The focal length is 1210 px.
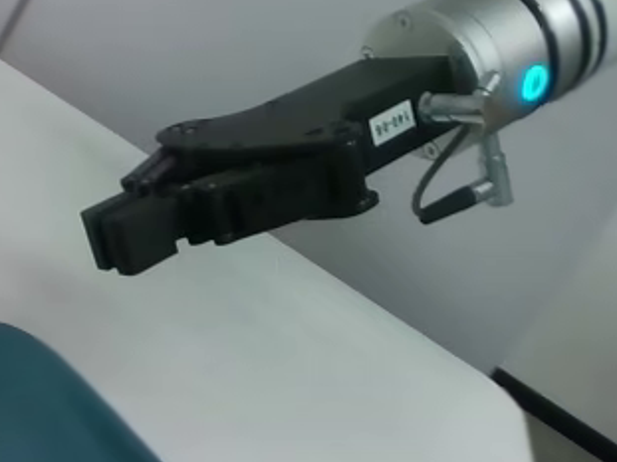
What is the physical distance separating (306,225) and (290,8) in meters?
0.139

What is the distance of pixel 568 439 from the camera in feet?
9.679

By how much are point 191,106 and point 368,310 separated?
17.1 cm

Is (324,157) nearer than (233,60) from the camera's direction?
Yes

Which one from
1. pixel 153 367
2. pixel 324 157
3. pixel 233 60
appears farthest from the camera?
pixel 233 60

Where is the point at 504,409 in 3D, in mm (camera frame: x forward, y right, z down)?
(714, 115, 105)

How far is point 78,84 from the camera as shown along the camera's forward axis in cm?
76.2

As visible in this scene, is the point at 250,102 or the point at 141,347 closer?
the point at 141,347

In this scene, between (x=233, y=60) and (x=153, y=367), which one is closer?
(x=153, y=367)

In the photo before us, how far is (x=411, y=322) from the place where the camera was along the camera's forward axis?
2.588ft

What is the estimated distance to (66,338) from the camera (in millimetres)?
496

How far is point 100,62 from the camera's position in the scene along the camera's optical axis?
2.477ft

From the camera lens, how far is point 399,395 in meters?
0.644

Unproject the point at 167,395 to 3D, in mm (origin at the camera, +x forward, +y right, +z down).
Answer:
(505, -59, 69)

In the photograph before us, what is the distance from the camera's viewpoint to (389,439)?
1.945ft

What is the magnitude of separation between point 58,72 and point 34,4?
0.044m

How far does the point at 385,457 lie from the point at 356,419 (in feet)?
0.082

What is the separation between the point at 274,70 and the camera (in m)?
0.744

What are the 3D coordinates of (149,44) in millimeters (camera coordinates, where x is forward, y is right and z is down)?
(748, -99, -116)

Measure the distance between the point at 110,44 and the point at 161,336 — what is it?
0.882 feet

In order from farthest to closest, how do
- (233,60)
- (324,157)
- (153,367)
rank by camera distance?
(233,60)
(153,367)
(324,157)

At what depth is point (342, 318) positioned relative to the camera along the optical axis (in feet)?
2.254

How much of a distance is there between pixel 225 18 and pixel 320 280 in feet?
0.562
